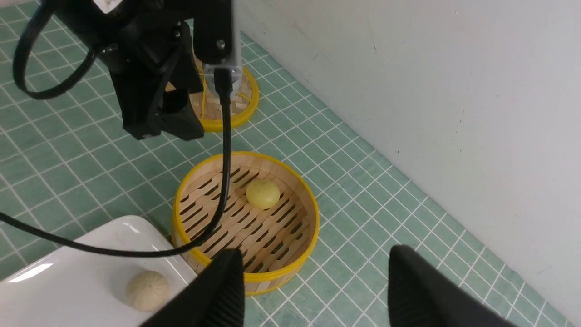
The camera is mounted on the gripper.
> At which pixel can you see any basket, and how far away, in millimetres?
(313, 227), 652 mm
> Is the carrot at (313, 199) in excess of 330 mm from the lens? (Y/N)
I can't tell, because I don't see any carrot.
> How far away from the viewer does the white wall at (431, 91) sit in millimetres?
755 mm
